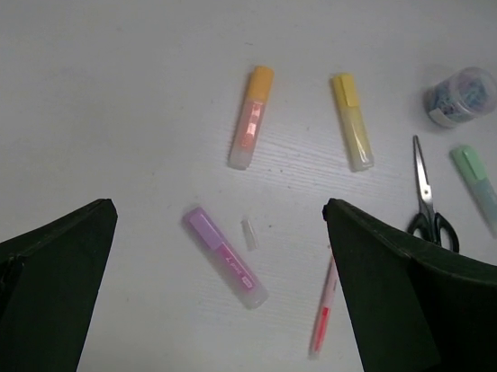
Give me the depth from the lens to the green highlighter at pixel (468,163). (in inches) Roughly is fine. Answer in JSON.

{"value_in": 17}

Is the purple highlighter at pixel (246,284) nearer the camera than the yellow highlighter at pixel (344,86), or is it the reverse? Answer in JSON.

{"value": "purple highlighter"}

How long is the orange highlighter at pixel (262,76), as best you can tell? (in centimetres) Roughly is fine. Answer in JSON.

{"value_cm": 12}

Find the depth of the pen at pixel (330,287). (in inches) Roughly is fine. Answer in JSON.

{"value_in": 15}

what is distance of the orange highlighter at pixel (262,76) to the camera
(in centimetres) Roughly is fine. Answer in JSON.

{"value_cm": 39}

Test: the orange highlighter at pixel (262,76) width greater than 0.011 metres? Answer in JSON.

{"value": true}

